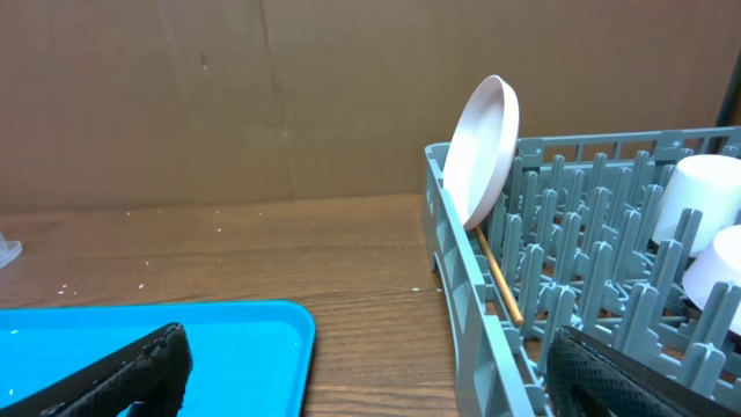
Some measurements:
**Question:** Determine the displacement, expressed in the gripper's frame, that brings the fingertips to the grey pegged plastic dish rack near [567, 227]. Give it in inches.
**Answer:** 7.3 in right, 3.5 in down and 9.3 in forward

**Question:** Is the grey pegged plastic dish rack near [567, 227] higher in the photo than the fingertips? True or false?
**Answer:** True

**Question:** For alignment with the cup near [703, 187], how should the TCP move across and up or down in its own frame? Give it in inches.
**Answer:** 12.2 in right and 2.2 in down

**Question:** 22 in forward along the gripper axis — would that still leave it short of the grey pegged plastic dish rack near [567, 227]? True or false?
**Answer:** False

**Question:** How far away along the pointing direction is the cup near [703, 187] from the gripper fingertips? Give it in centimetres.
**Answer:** 25.3 cm

